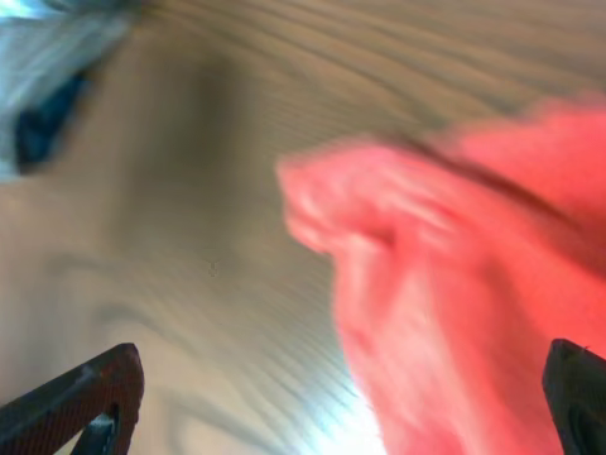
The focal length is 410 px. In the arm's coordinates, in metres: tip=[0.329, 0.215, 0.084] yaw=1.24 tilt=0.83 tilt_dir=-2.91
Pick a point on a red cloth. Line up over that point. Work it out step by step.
Red cloth: at (527, 239)
Going straight down, the gripper lands at: (452, 356)
Offset right in the image ≈ 0.033 m
Offset up in the image ≈ 0.047 m
Image right, in the arm's axes = (cos(yaw), sin(yaw)) = (cos(1.24), sin(1.24)) = (0.325, 0.946)
Image up, in the arm's axes = (-sin(yaw), cos(yaw)) = (-0.946, 0.325)
Move = offset right * image right + offset up * image up = 0.033 * (0.325, 0.946) + 0.047 * (-0.946, 0.325) = (-0.034, 0.046) m
Target = tip + move = (0.329, 0.215) + (-0.034, 0.046) = (0.295, 0.261) m
Length of the move = sqrt((-0.034)^2 + 0.046^2) = 0.057 m
Lined up already (within 0.02 m)? 0.057 >= 0.02, so no
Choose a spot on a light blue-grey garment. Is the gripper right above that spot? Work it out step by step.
Light blue-grey garment: at (17, 43)
Going straight down, the gripper lands at: (452, 356)
Offset right in the image ≈ -0.353 m
Offset up in the image ≈ 0.255 m
Image right, in the arm's axes = (cos(yaw), sin(yaw)) = (cos(1.24), sin(1.24)) = (0.325, 0.946)
Image up, in the arm's axes = (-sin(yaw), cos(yaw)) = (-0.946, 0.325)
Move = offset right * image right + offset up * image up = -0.353 * (0.325, 0.946) + 0.255 * (-0.946, 0.325) = (-0.356, -0.251) m
Target = tip + move = (0.329, 0.215) + (-0.356, -0.251) = (-0.027, -0.036) m
Length of the move = sqrt((-0.356)^2 + (-0.251)^2) = 0.436 m
Lined up (within 0.02 m)? 0.436 >= 0.02, so no
